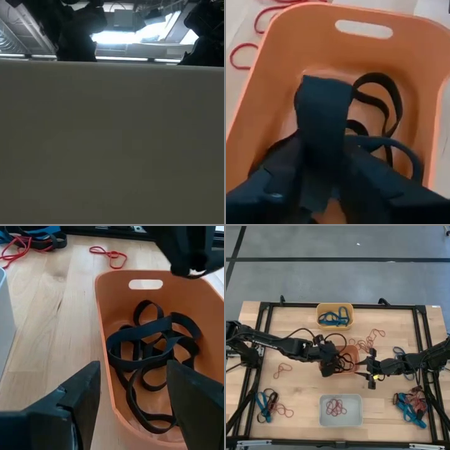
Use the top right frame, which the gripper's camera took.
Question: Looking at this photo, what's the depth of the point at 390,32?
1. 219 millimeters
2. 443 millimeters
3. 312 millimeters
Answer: 1

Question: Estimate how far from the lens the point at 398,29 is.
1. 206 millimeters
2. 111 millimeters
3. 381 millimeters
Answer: 1

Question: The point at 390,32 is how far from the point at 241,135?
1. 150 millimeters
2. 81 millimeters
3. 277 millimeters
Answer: 1

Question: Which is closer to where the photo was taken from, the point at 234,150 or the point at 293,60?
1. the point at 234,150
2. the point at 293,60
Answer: 1

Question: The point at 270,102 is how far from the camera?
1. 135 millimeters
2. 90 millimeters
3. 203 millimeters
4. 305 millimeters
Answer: 3

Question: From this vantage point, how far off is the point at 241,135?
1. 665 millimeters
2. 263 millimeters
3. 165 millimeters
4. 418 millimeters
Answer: 3

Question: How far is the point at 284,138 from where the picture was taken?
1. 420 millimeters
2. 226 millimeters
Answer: 2

